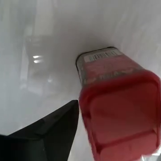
**Question:** what's the gap in depth from the red boxy container at (115,95) to the point at (7,123)
Use inches. Return JSON.
**Answer:** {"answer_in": 4.0}

**Question:** what's the gap in depth from the point at (102,83) to the point at (16,22)
Use inches. Return JSON.
**Answer:** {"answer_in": 2.4}

**Question:** What's the straight distance from the point at (16,22) over to the red boxy container at (115,95) in inches? Return JSON.
**Answer:** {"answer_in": 4.5}

**Question:** How much distance lies between the point at (28,46) and the point at (7,123), point to point in inches? Return JSON.
**Answer:** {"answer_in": 3.6}

